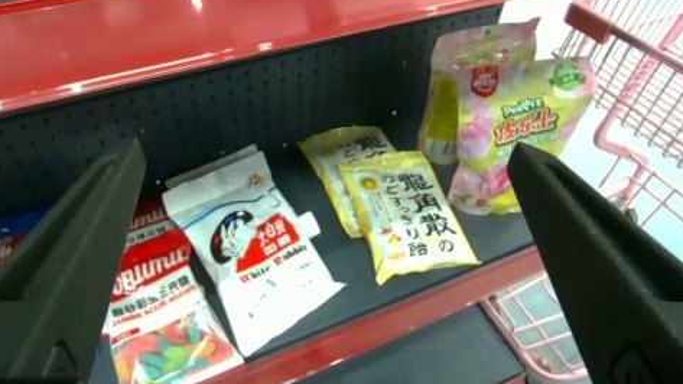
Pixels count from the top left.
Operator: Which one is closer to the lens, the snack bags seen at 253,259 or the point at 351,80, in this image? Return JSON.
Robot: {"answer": "snack bags seen at 253,259"}
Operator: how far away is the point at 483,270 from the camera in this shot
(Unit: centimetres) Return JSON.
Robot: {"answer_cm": 60.5}
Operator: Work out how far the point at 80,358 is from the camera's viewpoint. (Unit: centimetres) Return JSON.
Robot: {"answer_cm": 8.6}
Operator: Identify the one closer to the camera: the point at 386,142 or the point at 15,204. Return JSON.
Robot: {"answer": "point at 15,204"}
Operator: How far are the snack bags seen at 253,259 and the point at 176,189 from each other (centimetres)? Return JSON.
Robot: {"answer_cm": 12.8}
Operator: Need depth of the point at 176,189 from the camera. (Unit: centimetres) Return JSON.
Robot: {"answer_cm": 55.7}
